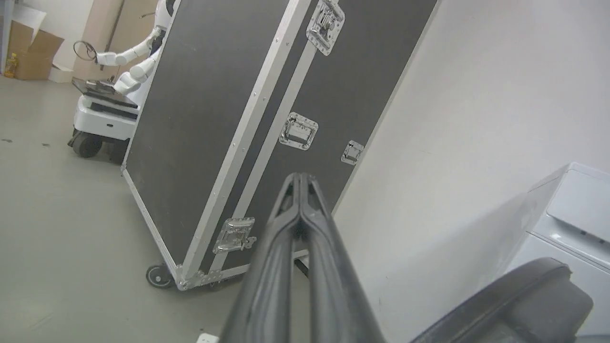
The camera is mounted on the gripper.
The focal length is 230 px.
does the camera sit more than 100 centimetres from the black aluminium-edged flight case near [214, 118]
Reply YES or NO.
NO.
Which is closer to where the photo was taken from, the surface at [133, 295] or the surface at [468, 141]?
surface at [133, 295]
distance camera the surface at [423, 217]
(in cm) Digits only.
98.2
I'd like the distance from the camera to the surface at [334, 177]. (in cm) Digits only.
106.7
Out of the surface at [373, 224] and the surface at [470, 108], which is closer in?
surface at [470, 108]
